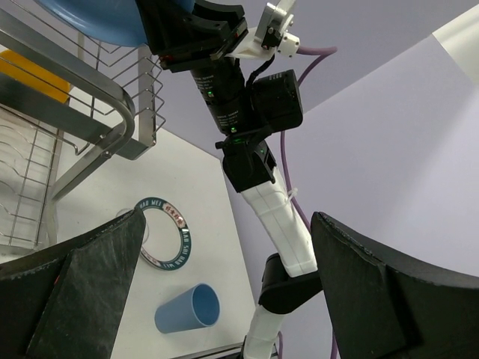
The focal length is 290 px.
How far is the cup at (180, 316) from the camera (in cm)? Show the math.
Real size ≈ 14.6 cm
Edge pixels: (157, 329), (217, 298)
Size in the image = sqrt((217 - 157)^2 + (329 - 298)^2) = 68 px
Depth = focal length * real size / size in the image = 290 * 14.6 / 68 = 62.3 cm
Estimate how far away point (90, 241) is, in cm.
10.0
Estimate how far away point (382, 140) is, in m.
0.94
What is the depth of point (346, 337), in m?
0.10
